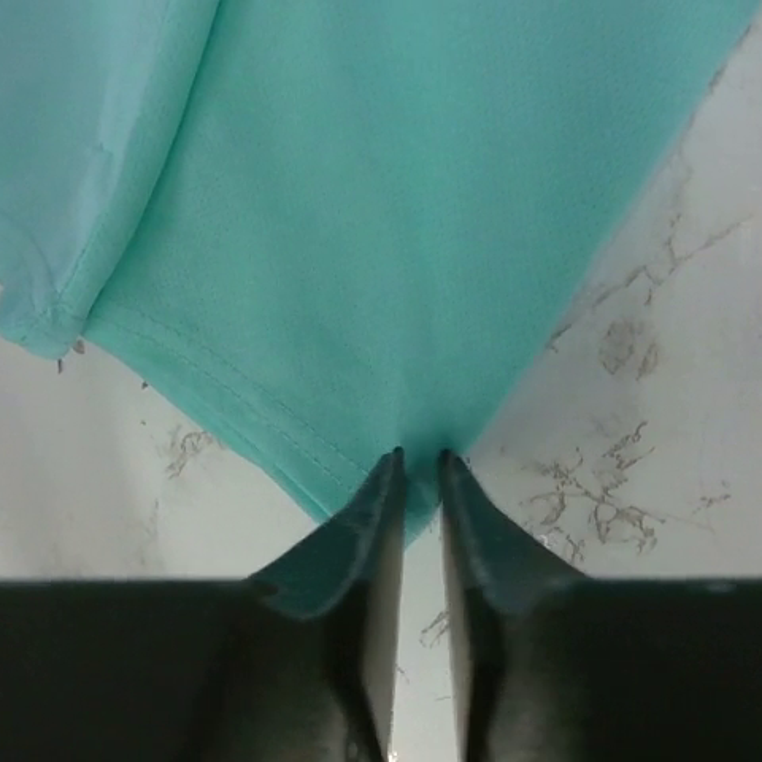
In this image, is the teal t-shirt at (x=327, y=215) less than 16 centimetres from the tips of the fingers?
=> yes
